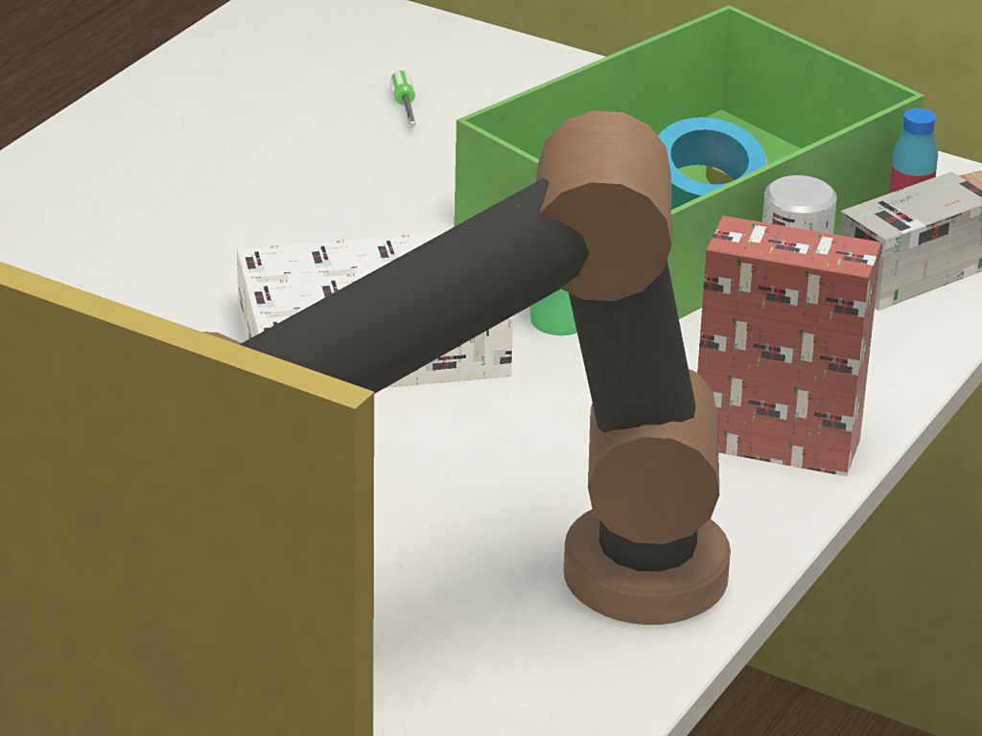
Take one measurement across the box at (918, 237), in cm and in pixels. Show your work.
Actual size ≈ 10.0 cm
Edges: (901, 189), (937, 288)
Apparent size = √((937 − 901)² + (288 − 189)²) = 105 px
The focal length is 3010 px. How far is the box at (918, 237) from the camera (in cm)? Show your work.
Distance from the camera = focal length × actual size ÷ apparent size = 3010 × 10.0 ÷ 105 = 286.7 cm
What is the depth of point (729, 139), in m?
2.92
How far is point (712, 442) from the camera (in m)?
2.36
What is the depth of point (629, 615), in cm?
240.0
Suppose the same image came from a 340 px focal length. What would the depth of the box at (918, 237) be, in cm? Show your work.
Distance from the camera = focal length × actual size ÷ apparent size = 340 × 10.0 ÷ 105 = 32.4 cm
